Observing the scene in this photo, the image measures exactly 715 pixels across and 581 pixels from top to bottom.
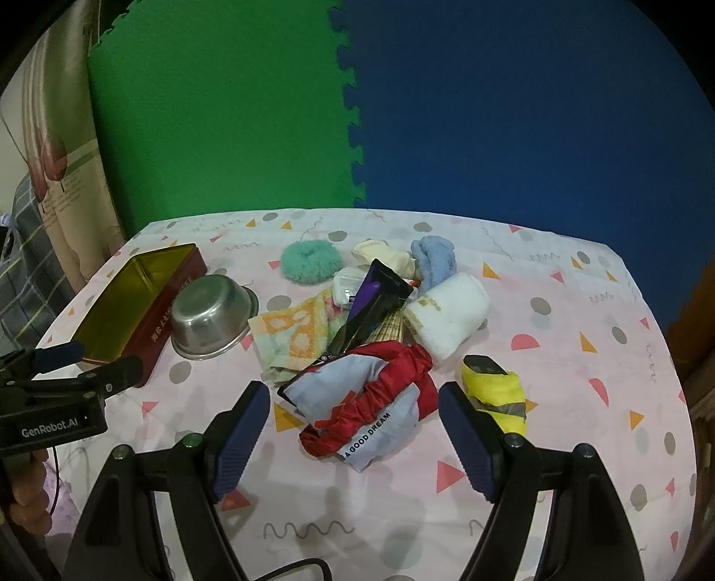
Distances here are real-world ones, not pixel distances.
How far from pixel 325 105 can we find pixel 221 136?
238mm

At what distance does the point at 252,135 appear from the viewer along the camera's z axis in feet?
1.437

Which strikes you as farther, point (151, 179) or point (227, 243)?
point (151, 179)

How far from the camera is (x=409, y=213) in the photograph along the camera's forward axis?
46.1cm

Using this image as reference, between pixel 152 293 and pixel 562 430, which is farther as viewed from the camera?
pixel 152 293

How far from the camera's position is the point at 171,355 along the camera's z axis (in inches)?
11.17

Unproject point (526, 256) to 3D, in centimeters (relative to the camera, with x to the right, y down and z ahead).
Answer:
(27.6, -8.3, 36.8)

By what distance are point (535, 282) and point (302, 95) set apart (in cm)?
48.1

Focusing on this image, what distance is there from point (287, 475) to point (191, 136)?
663mm

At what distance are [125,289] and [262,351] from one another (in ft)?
1.177

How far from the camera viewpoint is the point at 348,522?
0.158 meters

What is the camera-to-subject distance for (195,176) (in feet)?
1.708

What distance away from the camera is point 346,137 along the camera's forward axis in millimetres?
416

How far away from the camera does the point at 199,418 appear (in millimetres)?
224

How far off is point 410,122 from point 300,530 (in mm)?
535

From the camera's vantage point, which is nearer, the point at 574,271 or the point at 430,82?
the point at 430,82

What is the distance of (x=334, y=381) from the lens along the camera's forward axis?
186 millimetres

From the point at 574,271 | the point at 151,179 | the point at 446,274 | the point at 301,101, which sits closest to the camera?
the point at 446,274

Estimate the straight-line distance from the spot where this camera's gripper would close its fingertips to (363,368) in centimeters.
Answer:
6.4

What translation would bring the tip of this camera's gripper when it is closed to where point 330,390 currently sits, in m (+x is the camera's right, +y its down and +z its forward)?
(-0.017, 0.020, 0.054)

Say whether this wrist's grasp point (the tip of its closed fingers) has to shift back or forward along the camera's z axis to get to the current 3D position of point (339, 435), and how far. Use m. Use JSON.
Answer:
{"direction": "forward", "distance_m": 0.055}

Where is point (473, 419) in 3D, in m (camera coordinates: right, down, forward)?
(0.042, 0.039, 0.084)

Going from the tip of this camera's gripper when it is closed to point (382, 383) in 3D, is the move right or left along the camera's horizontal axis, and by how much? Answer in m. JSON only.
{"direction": "right", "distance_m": 0.020}

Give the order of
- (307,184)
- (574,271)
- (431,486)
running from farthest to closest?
(307,184)
(574,271)
(431,486)

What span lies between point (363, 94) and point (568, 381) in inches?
19.44

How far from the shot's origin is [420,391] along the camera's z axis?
7.94 inches

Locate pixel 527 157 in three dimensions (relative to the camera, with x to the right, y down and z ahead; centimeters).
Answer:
(29.6, -25.6, 34.3)
